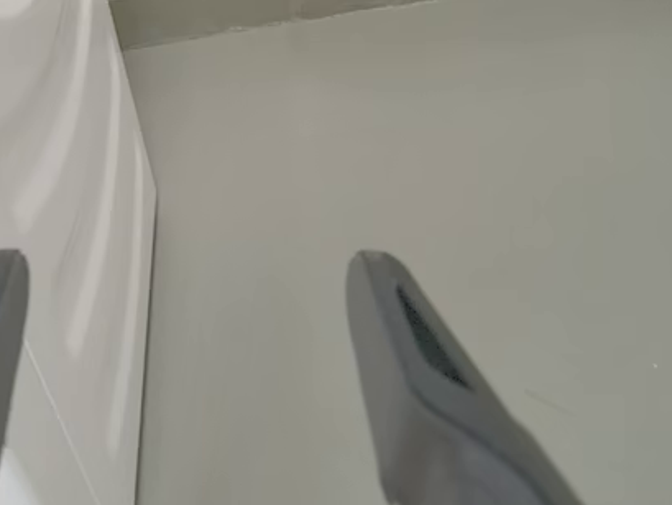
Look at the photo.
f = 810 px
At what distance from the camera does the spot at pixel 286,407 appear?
58.7 cm
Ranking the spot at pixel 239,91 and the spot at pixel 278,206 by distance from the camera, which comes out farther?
the spot at pixel 239,91
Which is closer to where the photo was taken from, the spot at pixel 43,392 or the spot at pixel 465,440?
the spot at pixel 465,440
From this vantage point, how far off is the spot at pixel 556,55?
87.3 cm
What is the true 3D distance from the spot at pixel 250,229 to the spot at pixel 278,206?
3.6 cm
